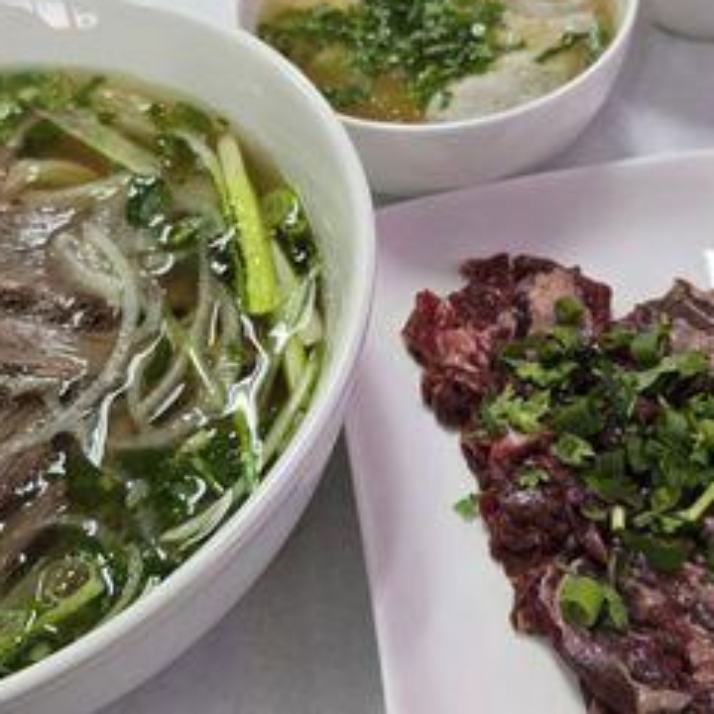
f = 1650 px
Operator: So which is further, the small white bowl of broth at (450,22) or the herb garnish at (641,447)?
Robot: the small white bowl of broth
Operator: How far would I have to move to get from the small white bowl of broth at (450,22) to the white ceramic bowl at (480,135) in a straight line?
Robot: 6.7 cm
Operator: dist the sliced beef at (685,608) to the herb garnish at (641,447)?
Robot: 4.0 cm
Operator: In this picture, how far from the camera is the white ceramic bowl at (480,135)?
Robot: 43.6 cm
